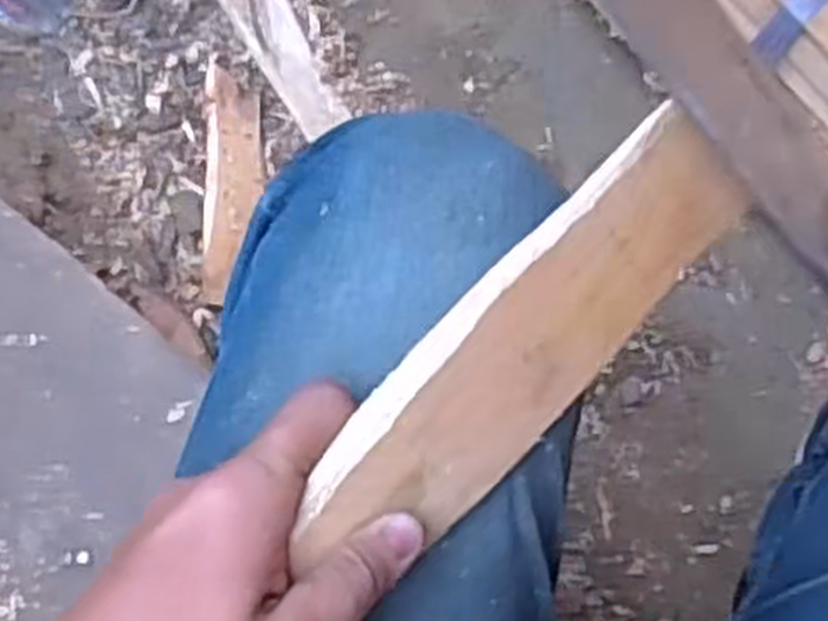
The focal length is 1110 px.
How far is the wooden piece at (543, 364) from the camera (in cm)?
33.8
